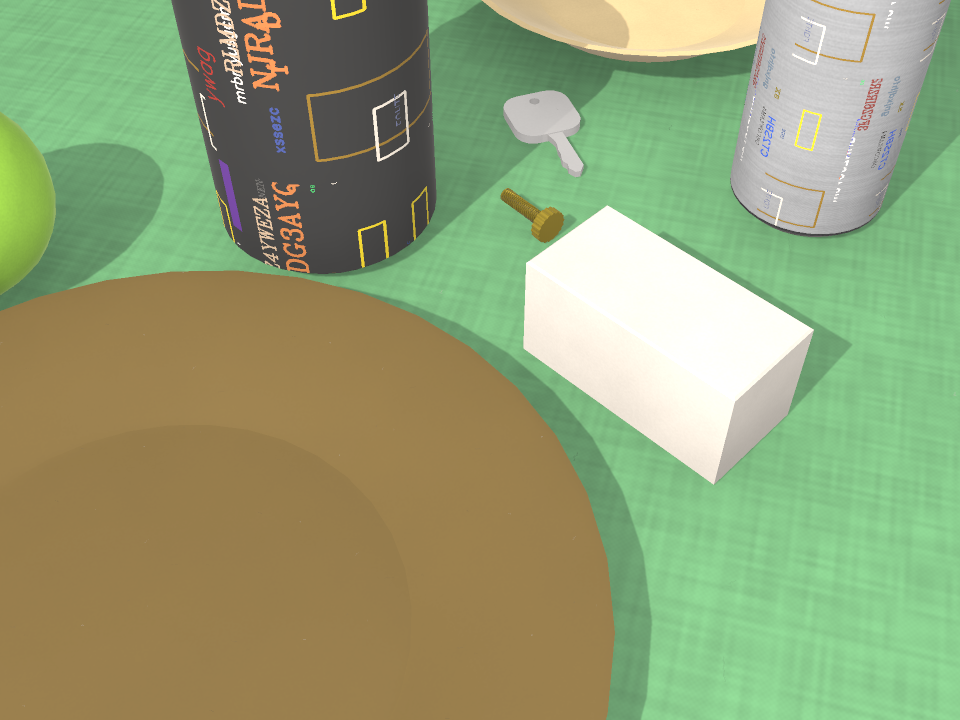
**Question:** The bolt at pixel (x=540, y=219) — depth?
[1] 1.057 metres [2] 0.631 metres [3] 1.771 metres [4] 0.377 metres
**Answer:** [4]

**Question:** The key at pixel (x=546, y=123) — depth?
[1] 0.859 metres [2] 0.209 metres [3] 0.424 metres
**Answer:** [3]

**Question:** The block at pixel (x=663, y=340) — depth?
[1] 2.311 metres [2] 0.595 metres [3] 1.173 metres [4] 0.302 metres
**Answer:** [4]

**Question:** The point at (x=563, y=475) — depth?
[1] 0.147 metres [2] 0.296 metres [3] 0.595 metres
**Answer:** [2]

**Question:** The point at (x=53, y=128) — depth?
[1] 0.899 metres [2] 0.430 metres
**Answer:** [2]

